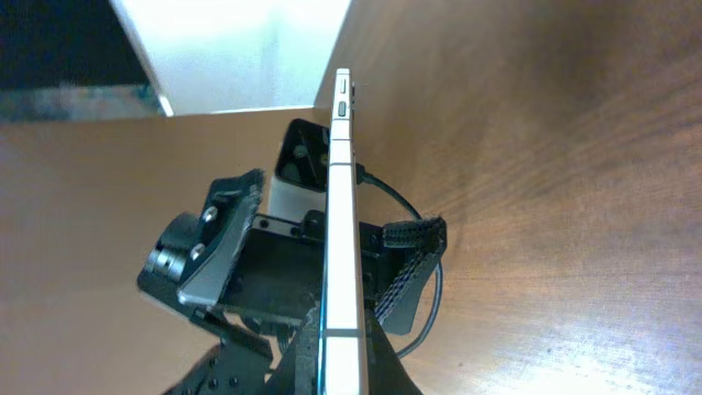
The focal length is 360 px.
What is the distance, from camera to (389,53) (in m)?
0.49

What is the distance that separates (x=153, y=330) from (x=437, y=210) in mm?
701

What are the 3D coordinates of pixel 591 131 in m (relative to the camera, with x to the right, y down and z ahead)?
(0.158, -0.042, 0.228)

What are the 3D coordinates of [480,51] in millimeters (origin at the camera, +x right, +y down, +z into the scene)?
(120, -131, 320)

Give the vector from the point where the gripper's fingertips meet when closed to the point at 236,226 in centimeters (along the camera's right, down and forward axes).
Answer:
(-4.6, -2.2, 5.4)

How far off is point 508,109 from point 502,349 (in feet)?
0.72

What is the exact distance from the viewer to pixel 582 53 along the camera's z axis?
22.9cm

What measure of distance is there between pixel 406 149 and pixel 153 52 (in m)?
0.52

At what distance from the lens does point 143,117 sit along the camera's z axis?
87.9 centimetres

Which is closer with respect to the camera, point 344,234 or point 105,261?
point 344,234

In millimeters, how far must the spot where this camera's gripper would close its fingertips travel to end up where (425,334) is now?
378

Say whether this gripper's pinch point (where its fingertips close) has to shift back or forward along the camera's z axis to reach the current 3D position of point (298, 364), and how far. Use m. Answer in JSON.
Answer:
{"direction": "back", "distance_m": 0.031}

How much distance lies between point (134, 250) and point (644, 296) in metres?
0.89

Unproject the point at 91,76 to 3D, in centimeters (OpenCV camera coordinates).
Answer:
(-56.2, -26.3, 77.3)

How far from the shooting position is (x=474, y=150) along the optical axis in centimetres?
34.3

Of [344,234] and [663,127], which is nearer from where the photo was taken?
[344,234]

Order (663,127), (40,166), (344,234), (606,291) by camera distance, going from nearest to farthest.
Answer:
(344,234) < (663,127) < (606,291) < (40,166)

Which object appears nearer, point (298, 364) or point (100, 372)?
point (298, 364)

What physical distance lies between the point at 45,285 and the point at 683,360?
3.288 ft

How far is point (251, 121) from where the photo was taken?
93.3cm

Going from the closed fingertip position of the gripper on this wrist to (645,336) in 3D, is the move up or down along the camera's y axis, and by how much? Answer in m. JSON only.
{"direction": "down", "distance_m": 0.048}

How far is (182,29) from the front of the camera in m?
0.62

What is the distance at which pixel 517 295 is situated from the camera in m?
0.31

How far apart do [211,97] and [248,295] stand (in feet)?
2.50

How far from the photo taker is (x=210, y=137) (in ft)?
2.95

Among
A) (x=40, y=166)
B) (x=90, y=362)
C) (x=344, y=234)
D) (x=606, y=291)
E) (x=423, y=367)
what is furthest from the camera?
(x=40, y=166)

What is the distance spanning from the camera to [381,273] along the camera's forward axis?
0.21 meters
